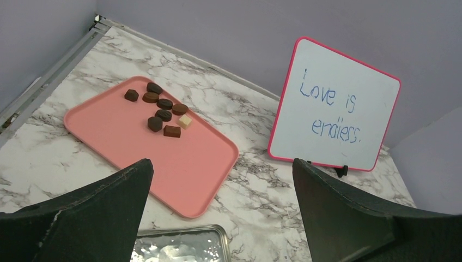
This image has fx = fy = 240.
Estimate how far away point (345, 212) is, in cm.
8.1
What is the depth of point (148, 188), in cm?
14.4
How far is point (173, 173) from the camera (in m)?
0.46
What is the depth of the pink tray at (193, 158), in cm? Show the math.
Actual size ≈ 31.0 cm
Opposite edges: (96, 95), (219, 188)
Size in the image = √((219 − 96)² + (188 − 95)²) = 154 px
Distance from the camera = focal length × actual size / size in the image = 240 × 31.0 / 154 = 48.3 cm
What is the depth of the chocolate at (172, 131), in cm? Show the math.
Actual size ≈ 3.6 cm
Opposite edges: (163, 130), (180, 132)
Size in the image = √((180 − 163)² + (132 − 130)²) = 17 px
Distance from the camera = focal length × actual size / size in the image = 240 × 3.6 / 17 = 50.8 cm
